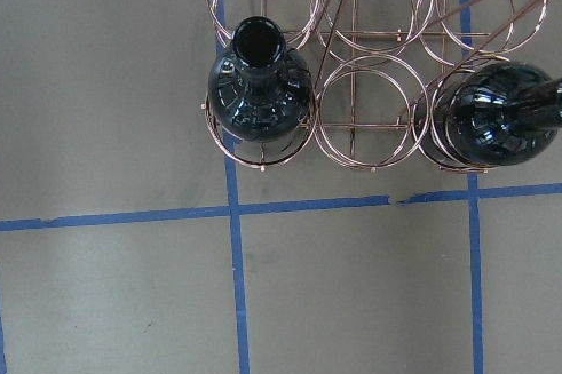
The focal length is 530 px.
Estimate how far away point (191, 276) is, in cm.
53.0
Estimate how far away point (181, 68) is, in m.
0.51
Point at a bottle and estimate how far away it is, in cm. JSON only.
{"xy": [259, 87], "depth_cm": 30.7}
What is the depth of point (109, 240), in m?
0.53
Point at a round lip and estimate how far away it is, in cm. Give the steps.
Pixel: (253, 28)
Endpoints: (233, 50), (282, 33)
Apparent span = sqrt((282 - 233)**2 + (50 - 33)**2) = 52 px
True span ~ 2.6 cm
Depth = focal length * true span / apparent span = 530 * 2.6 / 52 = 26.5 cm
